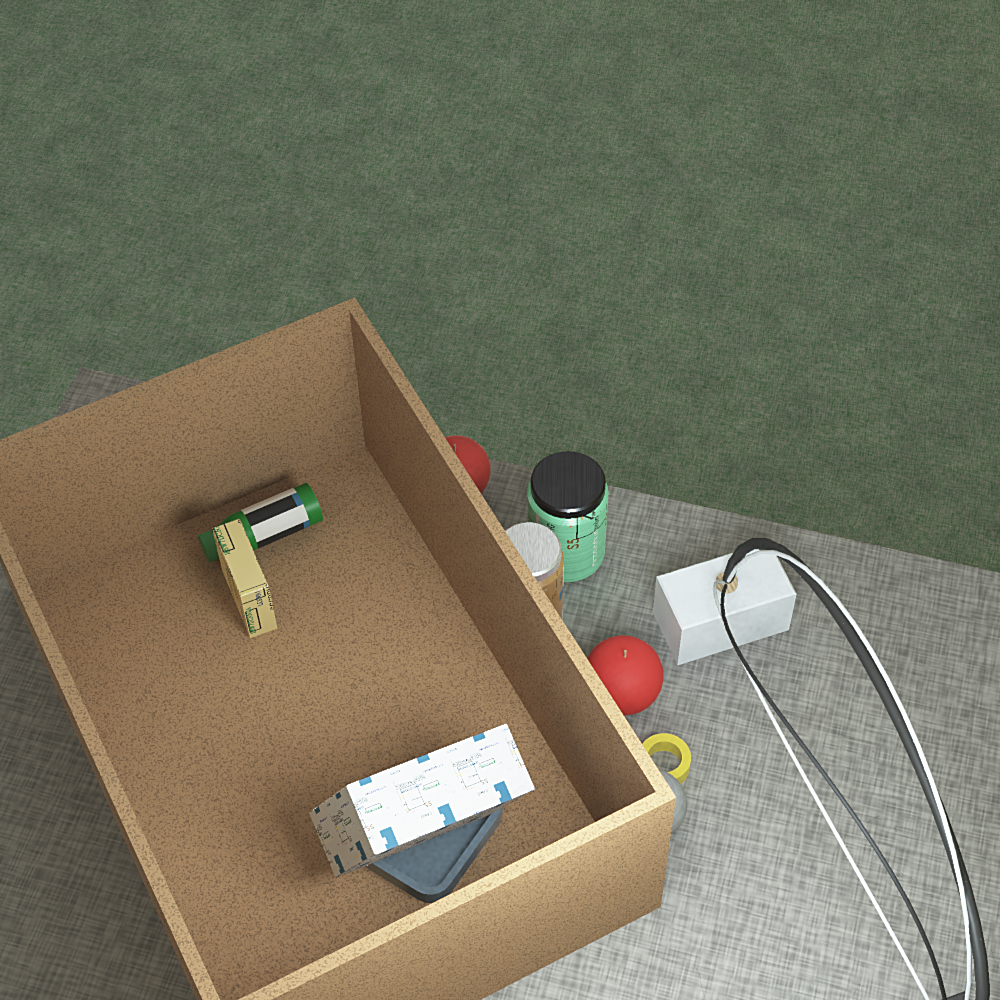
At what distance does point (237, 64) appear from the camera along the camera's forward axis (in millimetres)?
3346

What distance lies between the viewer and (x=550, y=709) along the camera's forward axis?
5.724 ft

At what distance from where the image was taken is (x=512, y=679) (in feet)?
6.011

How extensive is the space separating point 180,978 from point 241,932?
0.065 metres

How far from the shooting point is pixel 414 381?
9.636 ft

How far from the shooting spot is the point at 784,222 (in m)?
3.116

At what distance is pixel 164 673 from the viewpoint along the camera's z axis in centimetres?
185.8

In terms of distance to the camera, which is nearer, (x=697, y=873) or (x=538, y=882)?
(x=538, y=882)

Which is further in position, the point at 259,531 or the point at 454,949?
the point at 259,531

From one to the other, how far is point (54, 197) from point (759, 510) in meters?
1.283

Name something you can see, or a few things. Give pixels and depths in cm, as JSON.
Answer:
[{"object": "jar", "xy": [571, 509], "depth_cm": 181.3}]

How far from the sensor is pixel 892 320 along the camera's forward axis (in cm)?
299.4

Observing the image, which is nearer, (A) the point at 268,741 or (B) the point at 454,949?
(B) the point at 454,949

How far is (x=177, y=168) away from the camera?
3204mm

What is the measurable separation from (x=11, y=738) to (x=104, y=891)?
189 mm

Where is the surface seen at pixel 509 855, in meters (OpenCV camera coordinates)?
(0.009, 0.323, 1.744)

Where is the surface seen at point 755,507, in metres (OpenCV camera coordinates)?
(0.372, 0.011, 2.795)

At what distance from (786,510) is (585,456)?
1.002 meters
